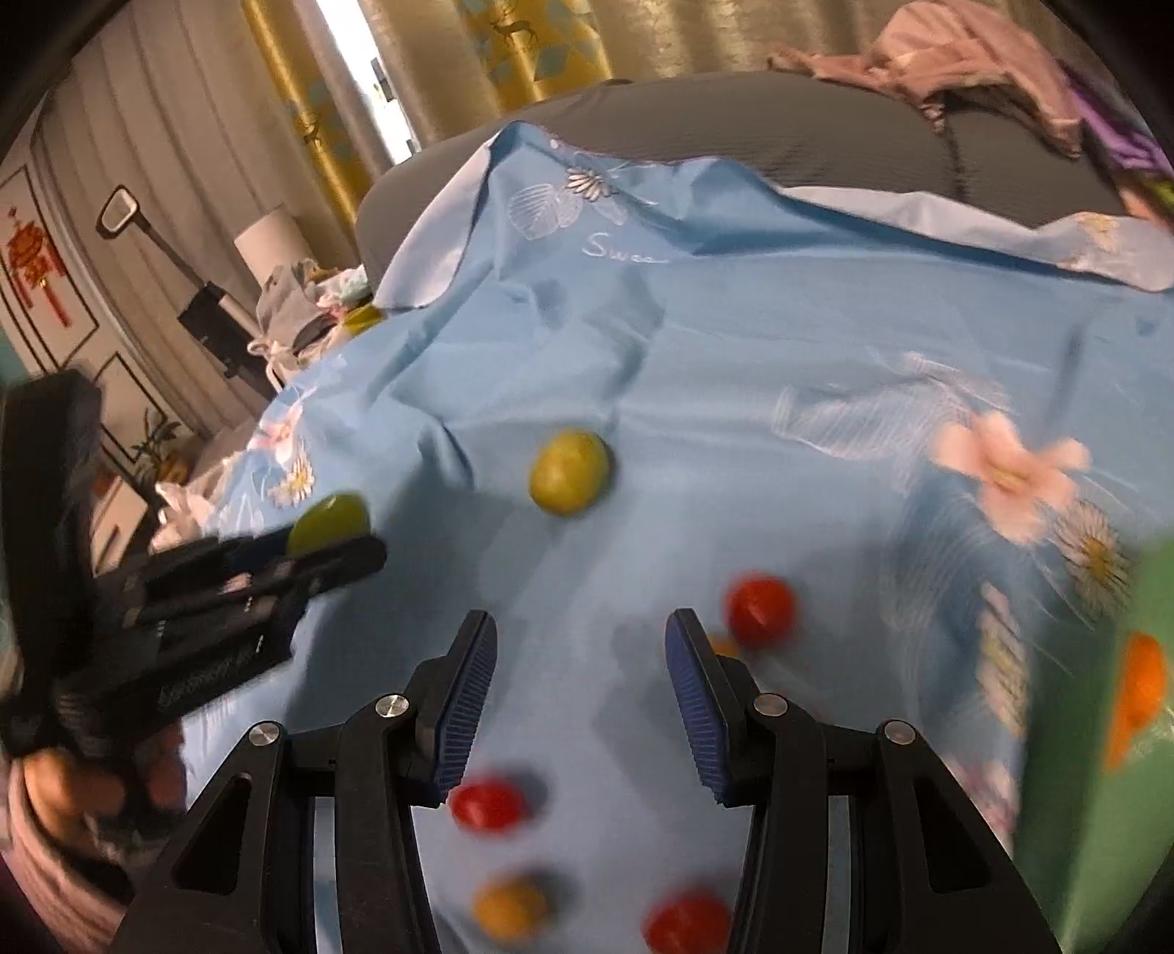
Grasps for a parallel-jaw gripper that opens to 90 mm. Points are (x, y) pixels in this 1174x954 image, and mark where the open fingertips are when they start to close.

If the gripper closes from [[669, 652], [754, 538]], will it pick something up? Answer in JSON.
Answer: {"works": false, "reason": "slips"}

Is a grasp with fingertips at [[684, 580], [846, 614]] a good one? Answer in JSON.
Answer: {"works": true}

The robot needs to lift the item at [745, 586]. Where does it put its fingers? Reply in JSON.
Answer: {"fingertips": [[697, 611], [822, 622]]}

